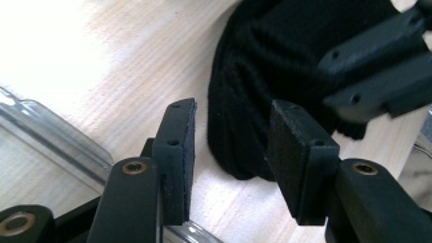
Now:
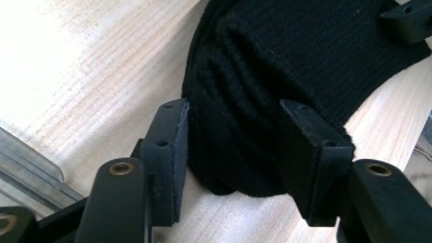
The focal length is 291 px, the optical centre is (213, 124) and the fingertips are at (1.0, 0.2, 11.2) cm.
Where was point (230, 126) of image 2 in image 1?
[252, 119]
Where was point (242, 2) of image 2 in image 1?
[258, 16]
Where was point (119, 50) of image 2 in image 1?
[154, 57]
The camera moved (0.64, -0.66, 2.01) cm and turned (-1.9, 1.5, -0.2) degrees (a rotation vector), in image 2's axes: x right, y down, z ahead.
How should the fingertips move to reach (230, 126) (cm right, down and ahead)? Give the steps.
In image 1: (252, 119)
Lens distortion: small
Corrected for the turn = (252, 119) rotated by (1.9, -1.5, 0.2) degrees = (244, 109)
Shift in y = 109 - 126 = -17 px
Pixels from centre = 109 - 124 = -15 px
Depth = (focal length × move down - pixels from centre × move ahead) / shift = (291 × (-0.66) - (-15) × 2.01) / (-17) = (-192.06 - (-30.15)) / (-17) = -161.91 / (-17) = 9.5 cm
Right of the camera = (x - centre x) × depth / focal length = (230 - 213) × 9.5 / 291 = 0.6 cm
Down from the camera = (y - centre y) × depth / focal length = (126 - 124) × 9.5 / 291 = 0.1 cm
From the fingertips = (right, down, depth) - fingertips = (0.6, 0.1, 9.5) - (1.0, 0.2, 11.2) = (-0.4, -0.1, -1.7) cm
Is that point where the fingertips would close? yes
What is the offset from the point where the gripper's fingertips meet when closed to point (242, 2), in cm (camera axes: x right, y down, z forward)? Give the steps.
In image 1: (258, 16)
Lens distortion: small
Corrected for the turn = (258, 16) rotated by (1.9, -1.5, 0.2) degrees = (251, 5)
Shift in x = 251 - 242 = 9 px, too small to triangulate
Depth ≈ 10.6 cm
Right of the camera = (x - centre x) × depth / focal length = (242 - 213) × 10.6 / 291 = 1.1 cm
Down from the camera = (y - centre y) × depth / focal length = (2 - 124) × 10.6 / 291 = -4.4 cm
From the fingertips = (right, down, depth) - fingertips = (1.1, -4.4, 10.6) - (1.0, 0.2, 11.2) = (0.1, -4.6, -0.6) cm
Is that point where the fingertips would close? no
